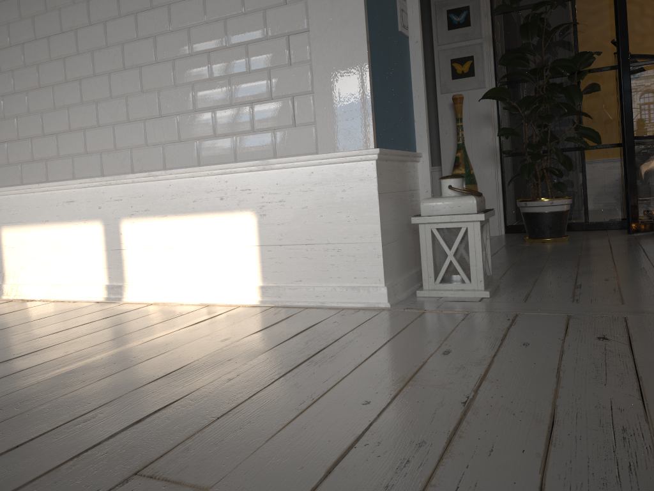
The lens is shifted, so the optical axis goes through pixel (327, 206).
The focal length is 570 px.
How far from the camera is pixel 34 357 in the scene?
69.6 inches

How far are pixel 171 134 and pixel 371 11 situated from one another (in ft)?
3.32

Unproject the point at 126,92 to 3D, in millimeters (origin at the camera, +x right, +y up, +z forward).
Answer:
(-919, 525, 2593)

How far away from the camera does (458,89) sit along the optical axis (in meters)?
4.57

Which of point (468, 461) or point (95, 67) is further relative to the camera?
point (95, 67)

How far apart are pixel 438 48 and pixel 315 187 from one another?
2851 millimetres

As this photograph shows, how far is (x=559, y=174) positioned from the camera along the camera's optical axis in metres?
3.93

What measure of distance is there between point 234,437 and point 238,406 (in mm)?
159

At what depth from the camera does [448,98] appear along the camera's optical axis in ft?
15.1

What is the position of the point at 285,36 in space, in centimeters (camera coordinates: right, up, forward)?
(-17, 68, 224)

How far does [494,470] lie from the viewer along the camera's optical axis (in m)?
0.88

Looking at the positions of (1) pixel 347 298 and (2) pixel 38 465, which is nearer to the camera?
(2) pixel 38 465

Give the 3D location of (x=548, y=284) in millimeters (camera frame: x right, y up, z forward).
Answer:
(918, -321, 2345)

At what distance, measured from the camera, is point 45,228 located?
2.91 meters

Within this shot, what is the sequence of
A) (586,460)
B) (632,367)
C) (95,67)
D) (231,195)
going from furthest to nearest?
(95,67) → (231,195) → (632,367) → (586,460)

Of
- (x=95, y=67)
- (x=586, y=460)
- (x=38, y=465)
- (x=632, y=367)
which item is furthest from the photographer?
(x=95, y=67)

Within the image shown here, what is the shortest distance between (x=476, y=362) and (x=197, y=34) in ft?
5.79

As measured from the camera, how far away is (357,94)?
2114mm

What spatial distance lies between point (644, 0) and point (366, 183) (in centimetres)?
299

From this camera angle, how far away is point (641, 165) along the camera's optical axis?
153 inches

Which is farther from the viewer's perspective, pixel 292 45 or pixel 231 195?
pixel 231 195

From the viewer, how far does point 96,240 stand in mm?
2764

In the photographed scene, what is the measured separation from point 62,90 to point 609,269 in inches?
108
